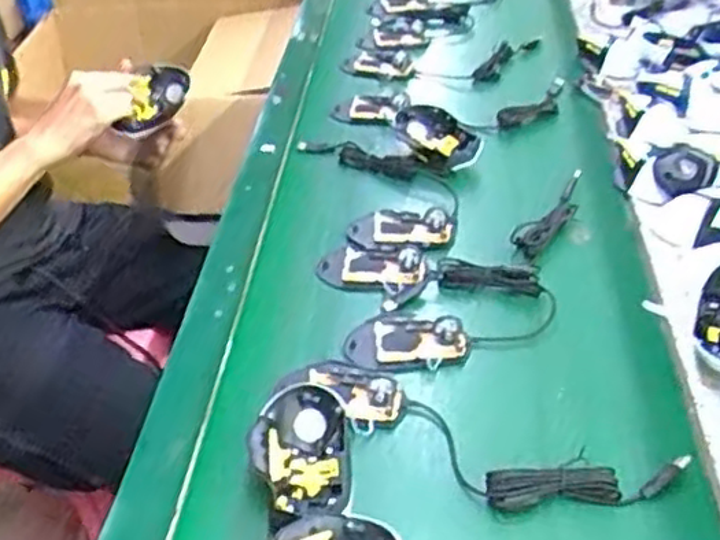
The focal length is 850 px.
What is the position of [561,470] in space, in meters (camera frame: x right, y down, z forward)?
(0.150, 0.149, 0.624)

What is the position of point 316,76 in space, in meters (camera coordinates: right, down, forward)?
(-0.061, -0.271, 1.181)

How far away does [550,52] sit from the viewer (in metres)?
1.209

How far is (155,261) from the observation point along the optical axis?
118.4cm

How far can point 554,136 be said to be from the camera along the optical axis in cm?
101.2

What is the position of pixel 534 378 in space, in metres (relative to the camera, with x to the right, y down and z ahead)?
(0.150, 0.094, 0.724)

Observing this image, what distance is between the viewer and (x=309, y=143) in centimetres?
104.5

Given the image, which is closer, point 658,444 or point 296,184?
point 658,444

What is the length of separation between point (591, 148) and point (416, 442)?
47.0 cm

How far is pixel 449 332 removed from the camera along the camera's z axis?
74.3cm

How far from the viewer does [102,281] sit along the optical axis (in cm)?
119.7

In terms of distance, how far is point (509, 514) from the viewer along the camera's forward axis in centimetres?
61.5

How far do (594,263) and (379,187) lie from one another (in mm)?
266

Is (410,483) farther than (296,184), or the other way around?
(296,184)

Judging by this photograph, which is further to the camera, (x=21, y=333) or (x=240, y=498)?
(x=21, y=333)

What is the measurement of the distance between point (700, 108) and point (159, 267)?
744 millimetres

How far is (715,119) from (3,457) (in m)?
0.935

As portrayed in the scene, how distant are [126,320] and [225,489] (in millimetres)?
594

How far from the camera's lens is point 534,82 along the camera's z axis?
1173 mm

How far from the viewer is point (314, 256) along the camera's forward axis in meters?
0.858

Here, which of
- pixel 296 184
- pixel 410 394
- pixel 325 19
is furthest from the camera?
pixel 325 19

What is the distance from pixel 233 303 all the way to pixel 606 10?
2.762ft

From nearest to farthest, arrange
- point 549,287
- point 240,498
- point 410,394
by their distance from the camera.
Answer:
point 240,498 < point 410,394 < point 549,287
